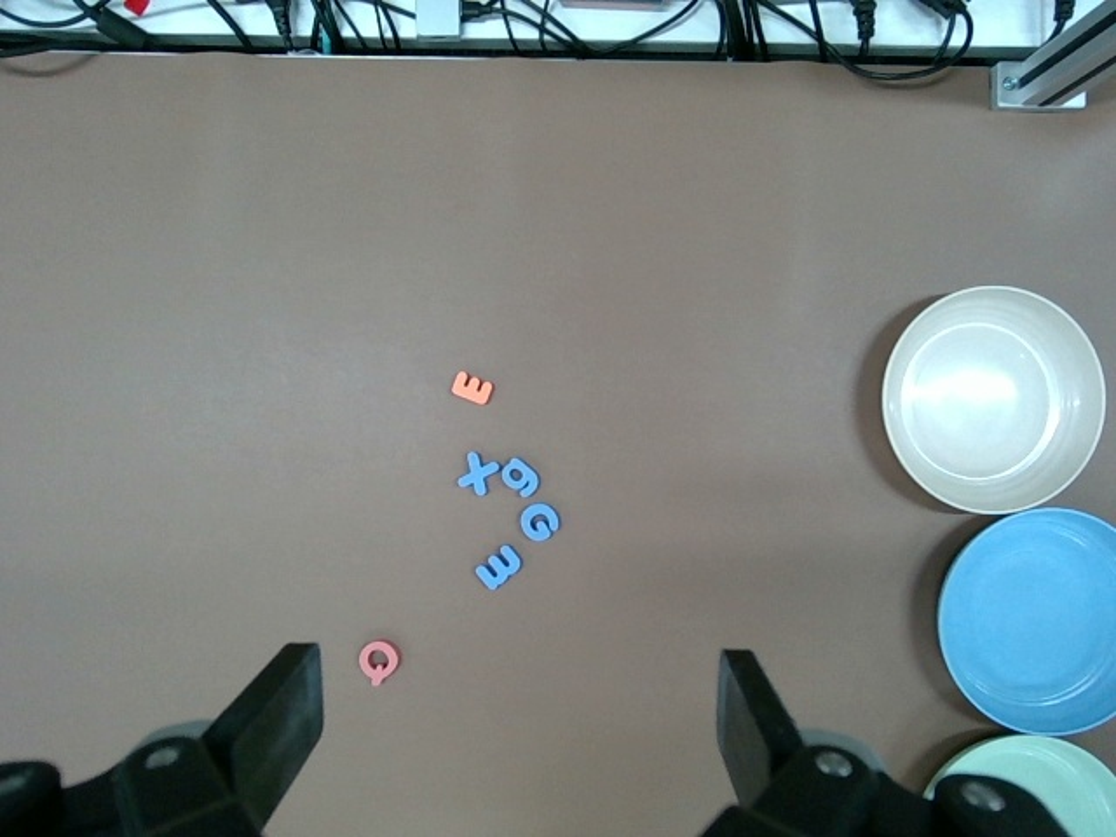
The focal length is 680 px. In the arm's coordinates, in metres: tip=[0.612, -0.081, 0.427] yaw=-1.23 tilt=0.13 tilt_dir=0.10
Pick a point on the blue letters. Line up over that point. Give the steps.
Blue letters: at (499, 567)
Where the gripper would land: (539, 514)
Gap right in the image ≈ -0.036 m
Gap up in the image ≈ -0.045 m
Image right, in the arm's axes = (cos(yaw), sin(yaw)) = (cos(-1.23), sin(-1.23)) = (0.334, -0.942)
Image up, in the arm's axes = (-sin(yaw), cos(yaw)) = (0.942, 0.334)
Move = gap right * image right + gap up * image up = -0.036 * (0.334, -0.942) + (-0.045) * (0.942, 0.334) = (-0.054, 0.019) m
Target = tip + move = (0.612, -0.081) + (-0.054, 0.019) = (0.558, -0.062) m
Distance to move = sqrt((-0.054)^2 + 0.019^2) = 0.057 m
Lined up already (within 0.02 m)? 0.057 >= 0.02, so no
